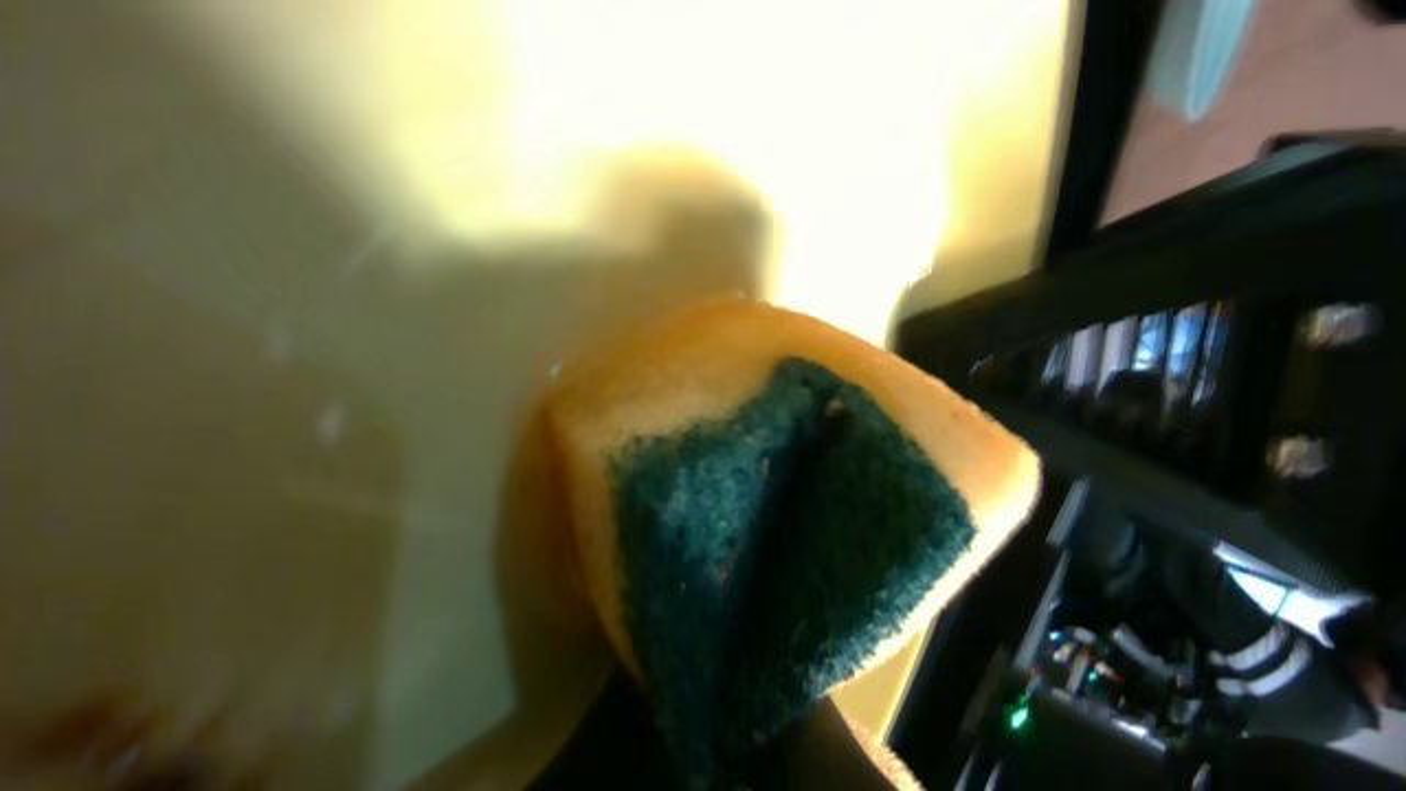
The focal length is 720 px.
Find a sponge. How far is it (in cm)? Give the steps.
Location: (798, 491)
Opposite edges: (633, 336), (886, 654)
Apparent size = √((886 − 633)² + (654 − 336)²) = 406 px
Physical size ≈ 4.4 cm
Depth = focal length × physical size / apparent size = 720 × 4.4 / 406 = 7.8 cm
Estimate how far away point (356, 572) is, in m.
0.064
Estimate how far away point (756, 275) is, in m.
0.095
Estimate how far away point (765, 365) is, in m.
0.080
